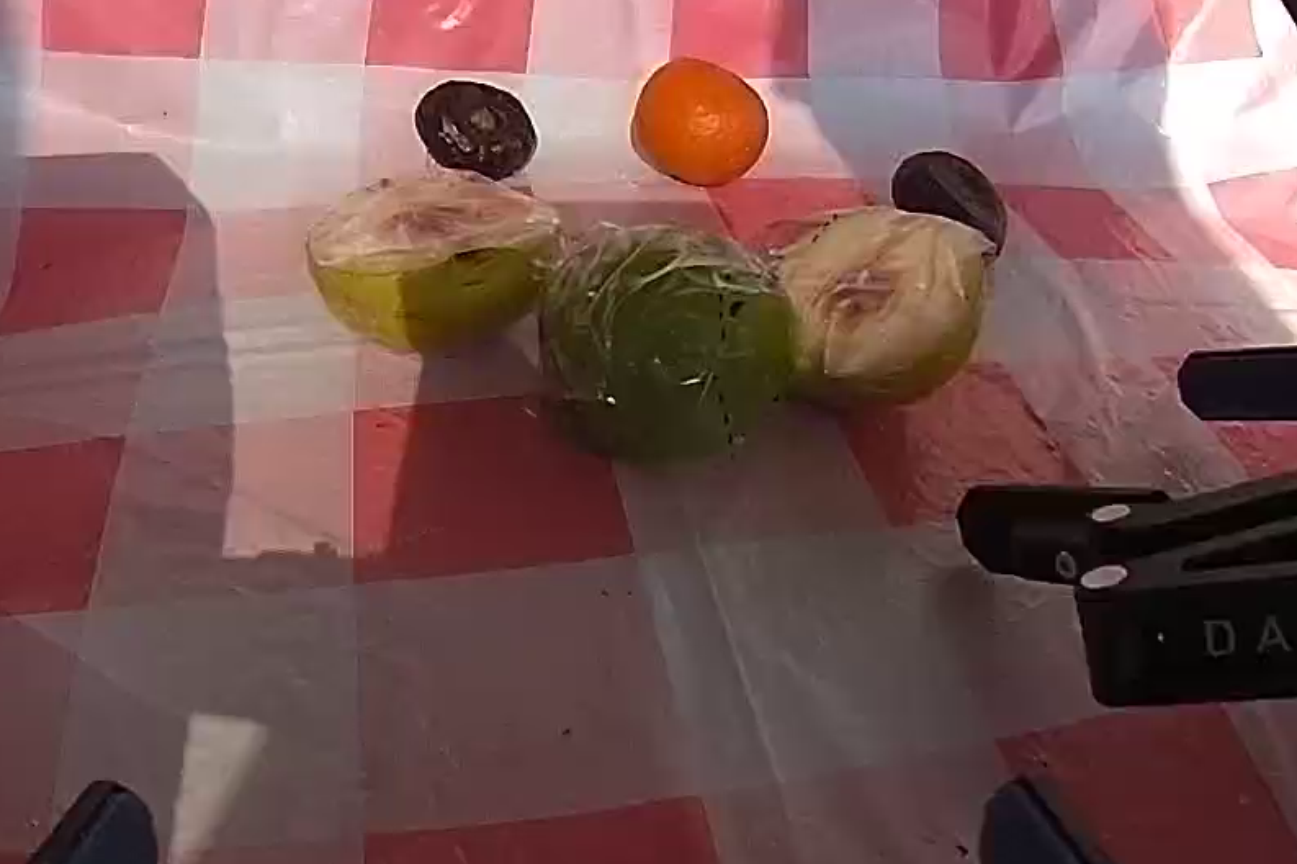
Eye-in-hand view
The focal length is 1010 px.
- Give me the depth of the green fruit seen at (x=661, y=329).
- 0.200 m.
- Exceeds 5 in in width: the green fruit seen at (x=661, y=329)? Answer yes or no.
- No.
